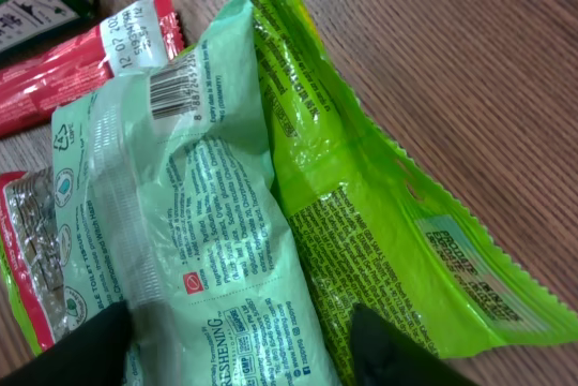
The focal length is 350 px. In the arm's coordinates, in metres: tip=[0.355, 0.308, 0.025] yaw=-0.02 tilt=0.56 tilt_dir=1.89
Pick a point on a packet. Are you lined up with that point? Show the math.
Packet: pixel (182, 248)
Where the gripper would land: (239, 319)
Gap right in the image: about -0.013 m
Gap up in the image: about 0.020 m
Image right, in the arm's axes = (cos(yaw), sin(yaw)) = (cos(-0.02), sin(-0.02)) = (1.000, -0.020)
Image up, in the arm's axes = (-sin(yaw), cos(yaw)) = (0.020, 1.000)
Move = gap right * image right + gap up * image up = -0.013 * (1.000, -0.020) + 0.020 * (0.020, 1.000) = (-0.013, 0.020) m
New position = tip + move = (0.355, 0.308) + (-0.013, 0.020) = (0.342, 0.328) m
Length of the move = sqrt((-0.013)^2 + 0.020^2) = 0.024 m
Lined up (within 0.02 m)? 0.024 >= 0.02, so no
